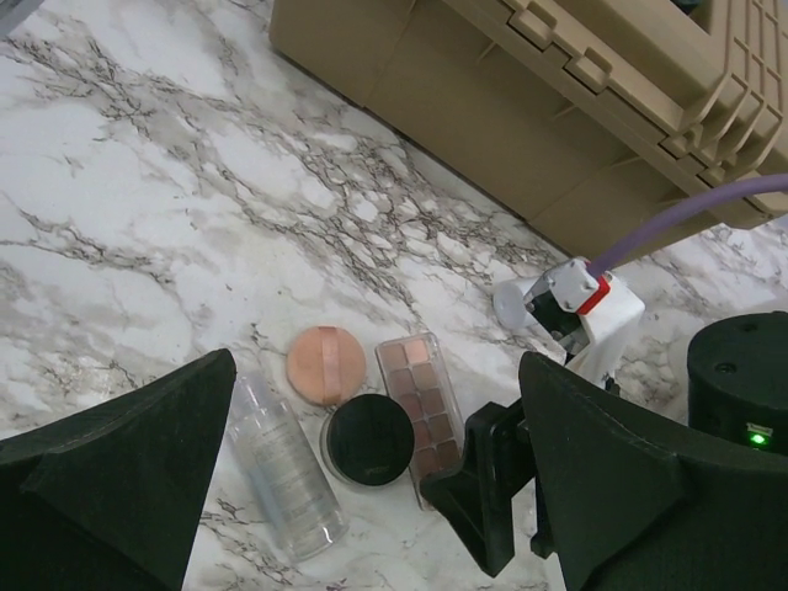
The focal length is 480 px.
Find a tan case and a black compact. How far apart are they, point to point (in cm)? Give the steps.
Tan case: at (592, 113), depth ≈ 34.9 cm
Black compact: at (367, 436), depth ≈ 33.1 cm
Difference across the image ≈ 28.1 cm
Depth difference = 34.9 - 33.1 = 1.8 cm
Straight-line distance = sqrt(difference across the image^2 + depth difference^2) = sqrt(28.1^2 + 1.8^2) = 28.2 cm
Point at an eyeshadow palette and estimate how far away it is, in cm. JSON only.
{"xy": [411, 362], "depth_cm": 39.2}
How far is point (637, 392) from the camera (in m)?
0.49
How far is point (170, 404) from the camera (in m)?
0.11
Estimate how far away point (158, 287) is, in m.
0.33
